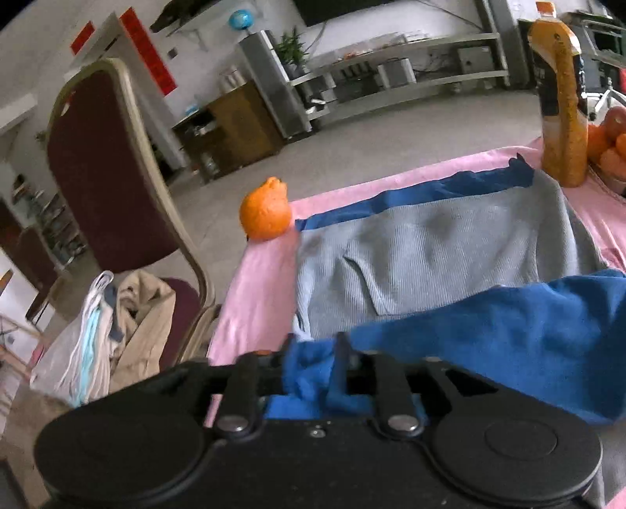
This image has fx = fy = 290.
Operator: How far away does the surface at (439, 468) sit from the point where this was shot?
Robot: 0.041 meters
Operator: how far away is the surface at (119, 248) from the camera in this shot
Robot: 0.537 meters
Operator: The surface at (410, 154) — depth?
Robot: 1.383 meters
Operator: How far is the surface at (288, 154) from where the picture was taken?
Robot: 2.046 meters
